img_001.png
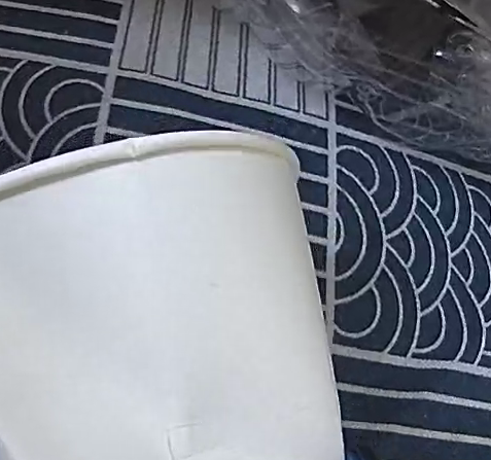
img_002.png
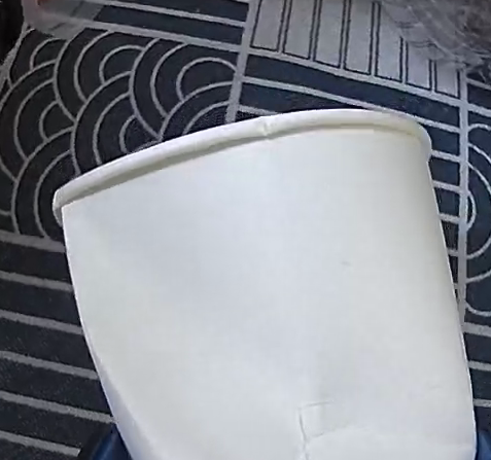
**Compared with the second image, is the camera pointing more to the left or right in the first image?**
right

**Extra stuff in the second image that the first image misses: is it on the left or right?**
left

